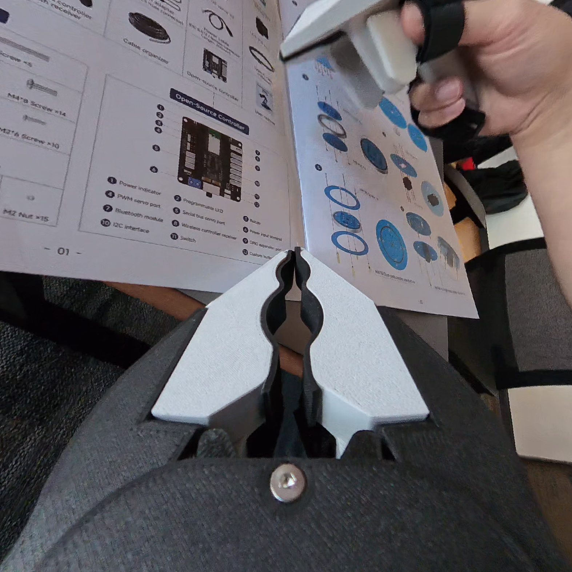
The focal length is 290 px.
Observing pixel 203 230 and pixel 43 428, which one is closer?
pixel 203 230

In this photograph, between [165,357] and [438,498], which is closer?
[438,498]

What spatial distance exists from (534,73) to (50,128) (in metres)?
0.253

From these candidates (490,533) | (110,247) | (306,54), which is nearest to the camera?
(490,533)

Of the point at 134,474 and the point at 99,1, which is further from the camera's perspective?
the point at 99,1

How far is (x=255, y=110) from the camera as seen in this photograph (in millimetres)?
171

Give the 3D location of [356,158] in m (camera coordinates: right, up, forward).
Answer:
(0.056, 0.101, 0.226)

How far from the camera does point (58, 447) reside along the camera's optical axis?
0.661 metres

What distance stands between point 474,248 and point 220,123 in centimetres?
261.5

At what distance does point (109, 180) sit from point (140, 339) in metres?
0.785

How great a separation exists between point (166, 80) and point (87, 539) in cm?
16.6

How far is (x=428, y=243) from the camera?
0.846ft

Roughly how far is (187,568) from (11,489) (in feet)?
2.777

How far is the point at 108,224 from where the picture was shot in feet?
0.358

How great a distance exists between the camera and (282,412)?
149mm

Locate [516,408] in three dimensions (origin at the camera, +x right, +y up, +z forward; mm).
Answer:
(1453, -762, 1803)

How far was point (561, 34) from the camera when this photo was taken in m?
0.155

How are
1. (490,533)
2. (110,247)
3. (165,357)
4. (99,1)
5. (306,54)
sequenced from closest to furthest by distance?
(490,533) → (165,357) → (110,247) → (99,1) → (306,54)

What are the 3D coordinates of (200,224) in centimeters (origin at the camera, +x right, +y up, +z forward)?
(-3.7, 2.7, 13.0)

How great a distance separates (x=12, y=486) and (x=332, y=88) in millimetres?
880

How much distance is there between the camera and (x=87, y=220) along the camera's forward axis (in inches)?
4.17

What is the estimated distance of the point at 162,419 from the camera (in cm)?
6.6

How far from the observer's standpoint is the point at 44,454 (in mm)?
646
